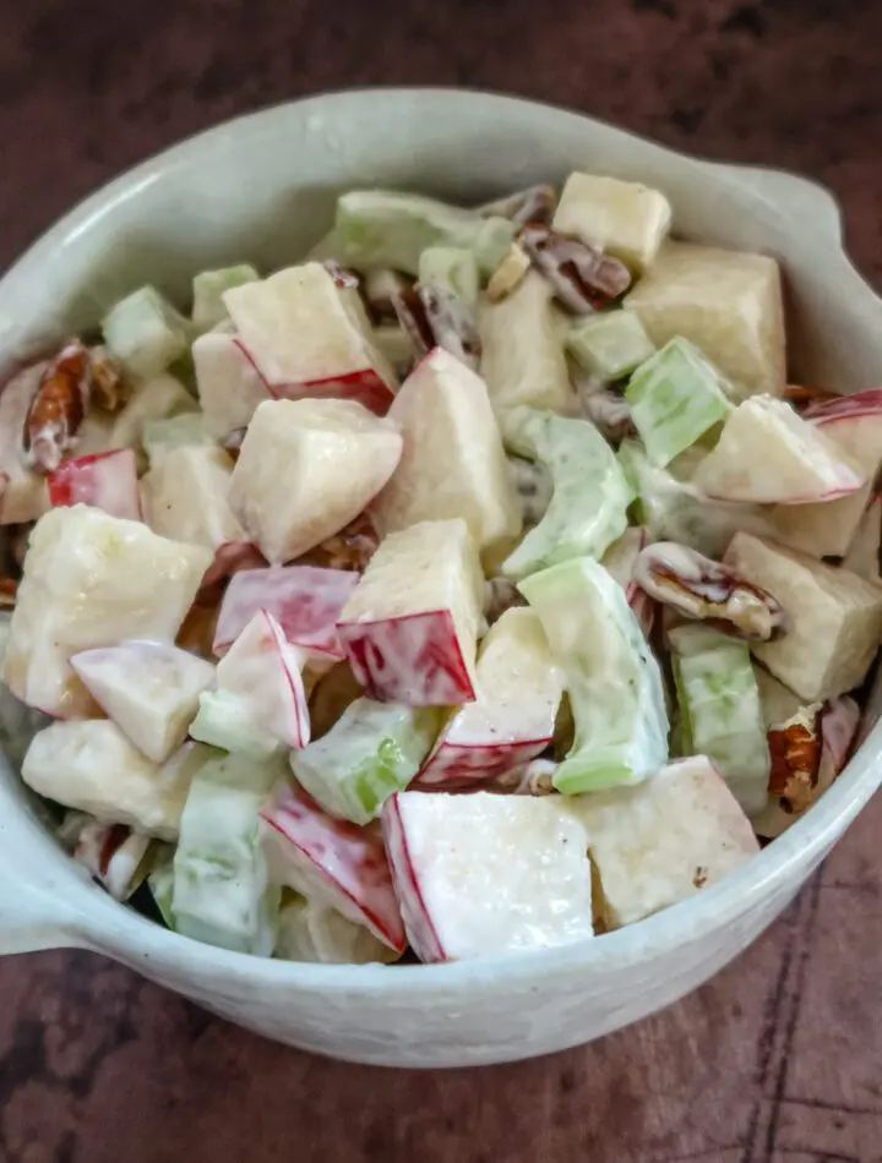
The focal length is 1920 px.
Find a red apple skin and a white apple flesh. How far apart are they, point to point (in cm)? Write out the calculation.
Red apple skin: pixel (341, 861), depth ≈ 22.4 cm
White apple flesh: pixel (486, 873), depth ≈ 21.8 cm
Offset in the image plane ≈ 1.7 cm
Depth offset = 22.4 − 21.8 = 0.6 cm
Distance = √(offset in the image plane² + depth offset²) = √(1.7² + 0.6²) = 1.8 cm
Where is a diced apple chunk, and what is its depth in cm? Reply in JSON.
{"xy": [448, 456], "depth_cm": 24.6}
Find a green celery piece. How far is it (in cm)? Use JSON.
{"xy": [602, 677], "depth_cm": 22.9}
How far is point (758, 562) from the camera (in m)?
0.244
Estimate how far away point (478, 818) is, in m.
0.221
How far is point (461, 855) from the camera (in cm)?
21.8
